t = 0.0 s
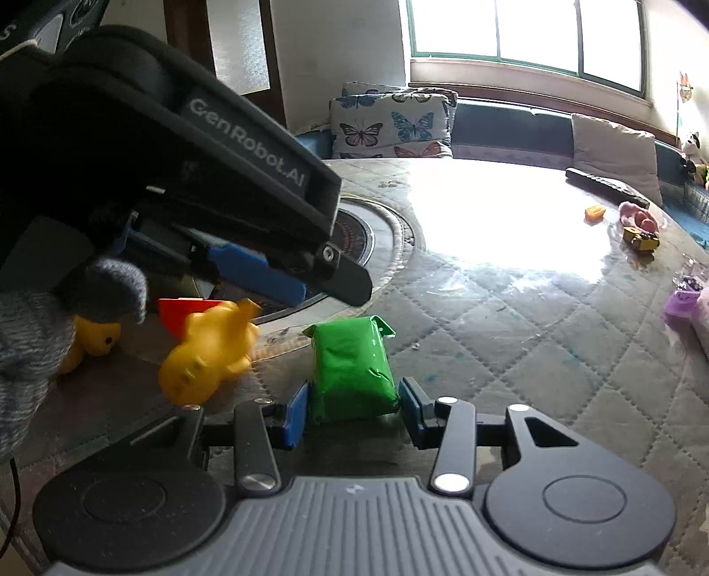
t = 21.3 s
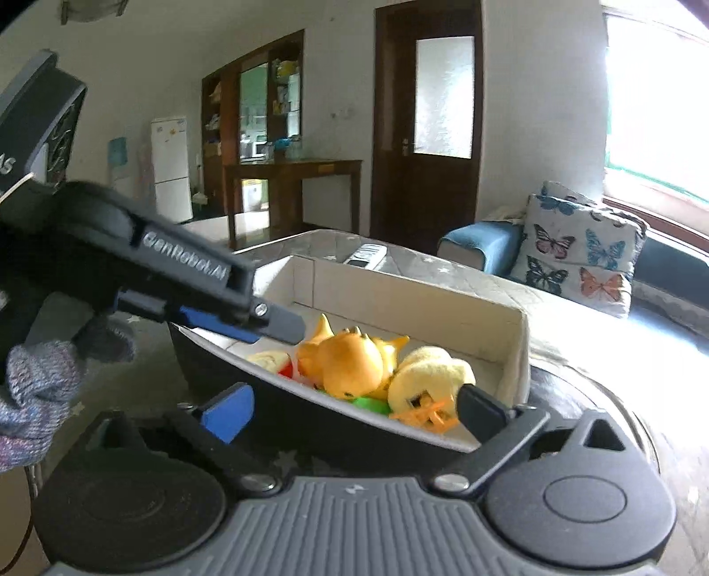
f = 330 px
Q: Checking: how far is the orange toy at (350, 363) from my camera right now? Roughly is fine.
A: Approx. 21 cm.
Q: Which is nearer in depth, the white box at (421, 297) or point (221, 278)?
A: Point (221, 278).
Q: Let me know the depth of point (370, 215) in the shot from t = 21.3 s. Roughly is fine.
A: Approx. 250 cm.
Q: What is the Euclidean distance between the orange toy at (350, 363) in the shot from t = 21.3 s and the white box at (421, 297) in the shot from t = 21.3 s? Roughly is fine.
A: Approx. 15 cm.
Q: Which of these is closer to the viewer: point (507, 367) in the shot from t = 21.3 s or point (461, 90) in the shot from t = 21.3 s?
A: Point (507, 367) in the shot from t = 21.3 s.
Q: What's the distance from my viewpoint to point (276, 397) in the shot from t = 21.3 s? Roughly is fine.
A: Approx. 20 cm.
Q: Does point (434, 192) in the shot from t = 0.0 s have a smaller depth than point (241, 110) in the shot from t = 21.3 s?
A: Yes.
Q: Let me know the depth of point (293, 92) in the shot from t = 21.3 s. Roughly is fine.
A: Approx. 277 cm.
